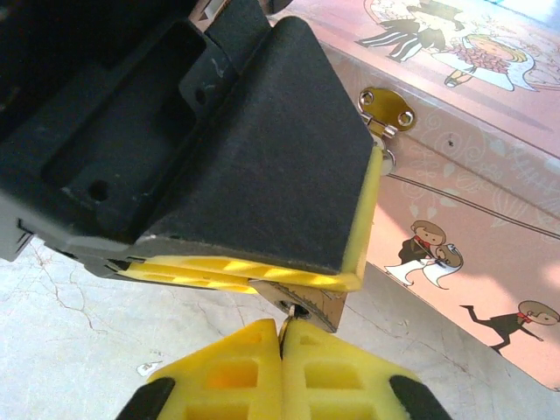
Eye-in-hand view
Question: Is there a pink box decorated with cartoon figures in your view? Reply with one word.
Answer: Yes

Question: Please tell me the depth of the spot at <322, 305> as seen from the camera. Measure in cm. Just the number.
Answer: 9.0

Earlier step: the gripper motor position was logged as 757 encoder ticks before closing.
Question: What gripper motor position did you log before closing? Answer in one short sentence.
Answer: The logged gripper motor position was 757 encoder ticks.

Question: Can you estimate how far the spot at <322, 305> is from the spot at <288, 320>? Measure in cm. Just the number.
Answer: 1.0

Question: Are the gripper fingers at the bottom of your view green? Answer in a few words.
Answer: No, they are yellow.

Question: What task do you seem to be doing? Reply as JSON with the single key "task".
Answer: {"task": "handling a small flat piece with the gripper beside a decorated box"}

